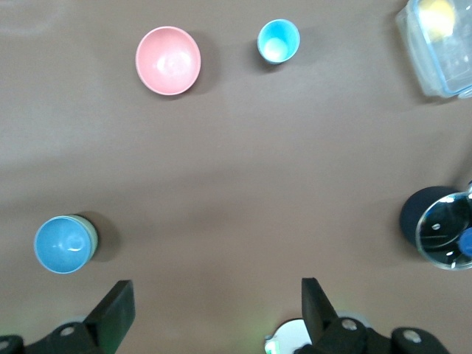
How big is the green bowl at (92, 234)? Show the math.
Real size ≈ 13.9 cm
Opposite edges: (49, 220), (82, 266)
Size in pixels = √((82 − 49)² + (266 − 220)²) = 57 px
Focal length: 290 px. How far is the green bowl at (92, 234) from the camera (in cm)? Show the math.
Depth = focal length × real size / size in pixels = 290 × 13.9 / 57 = 70.7 cm
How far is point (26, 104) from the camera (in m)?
0.685
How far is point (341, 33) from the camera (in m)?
0.602
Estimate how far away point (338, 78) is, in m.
0.621
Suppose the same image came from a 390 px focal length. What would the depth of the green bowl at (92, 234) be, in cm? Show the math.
Depth = focal length × real size / size in pixels = 390 × 13.9 / 57 = 95.1 cm
